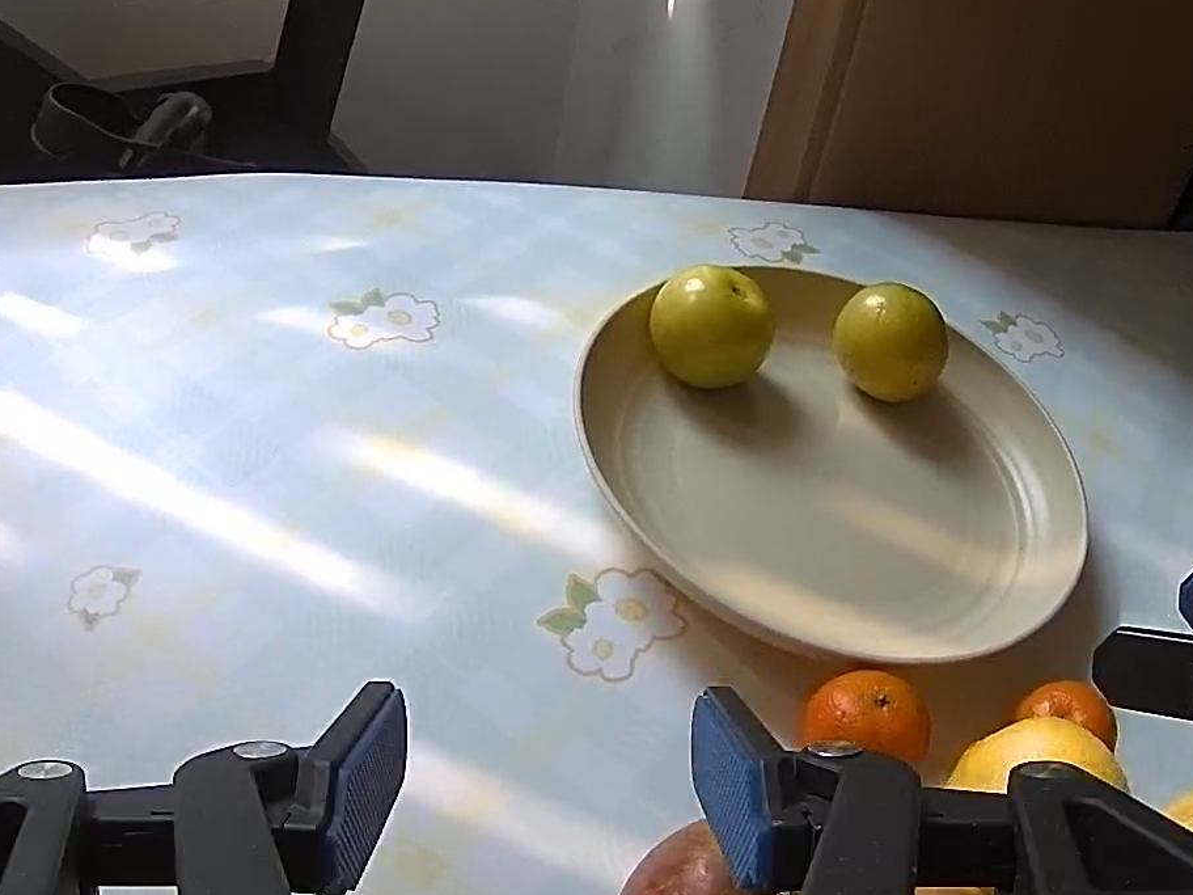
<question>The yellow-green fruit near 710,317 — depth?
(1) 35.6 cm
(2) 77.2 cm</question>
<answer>1</answer>
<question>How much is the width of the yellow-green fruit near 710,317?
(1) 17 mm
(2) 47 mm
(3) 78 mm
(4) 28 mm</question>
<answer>2</answer>
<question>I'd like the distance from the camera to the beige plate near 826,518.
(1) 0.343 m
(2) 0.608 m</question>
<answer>1</answer>
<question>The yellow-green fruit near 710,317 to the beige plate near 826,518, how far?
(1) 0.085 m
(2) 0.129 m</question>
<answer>1</answer>
